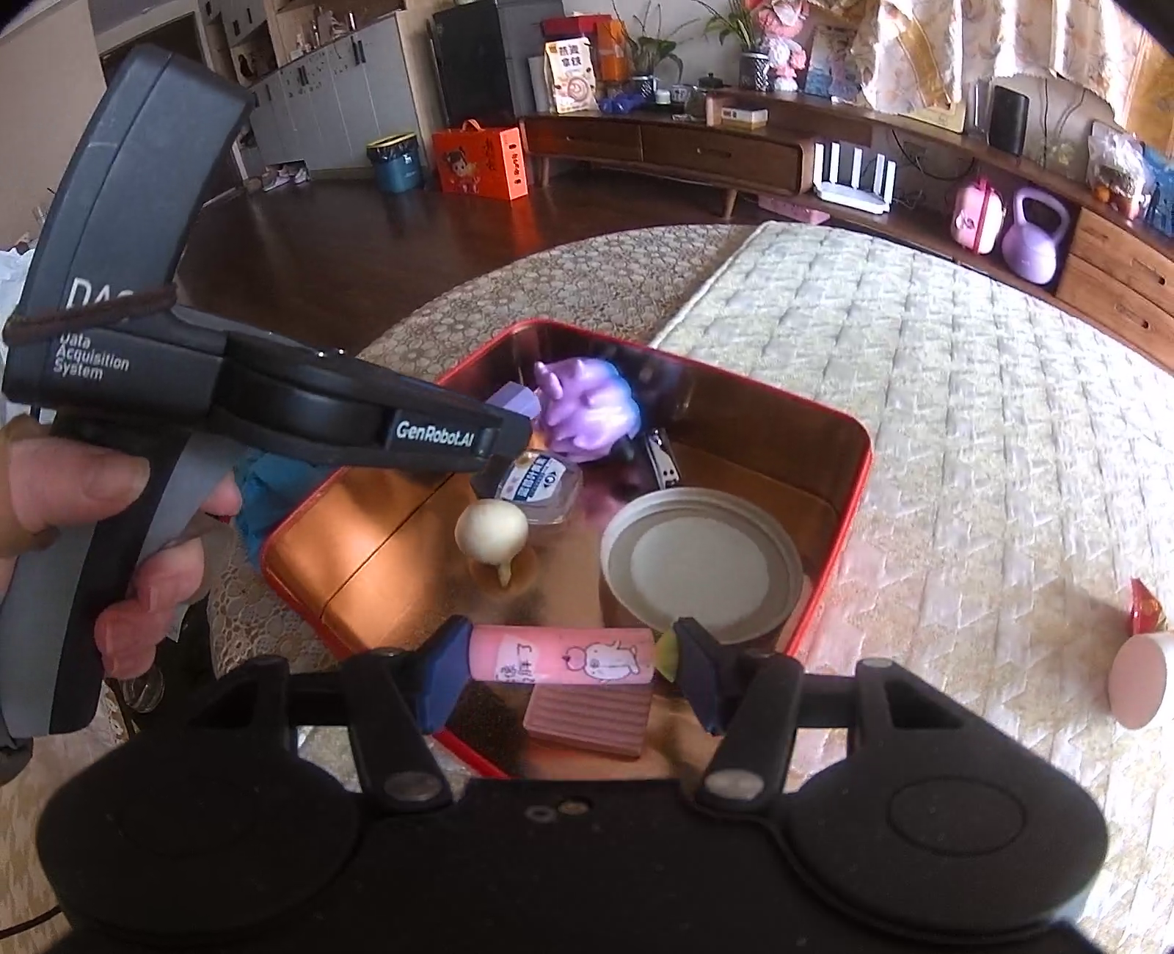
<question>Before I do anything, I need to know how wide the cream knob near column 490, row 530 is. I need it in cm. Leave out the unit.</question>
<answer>3.0</answer>
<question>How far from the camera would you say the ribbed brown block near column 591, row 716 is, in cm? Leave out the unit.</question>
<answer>17.8</answer>
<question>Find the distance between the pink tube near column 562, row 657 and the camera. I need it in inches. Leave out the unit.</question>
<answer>5.3</answer>
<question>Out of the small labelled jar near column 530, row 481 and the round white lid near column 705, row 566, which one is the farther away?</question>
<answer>small labelled jar</answer>
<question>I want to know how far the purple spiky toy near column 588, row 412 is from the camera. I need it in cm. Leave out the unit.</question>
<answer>23.9</answer>
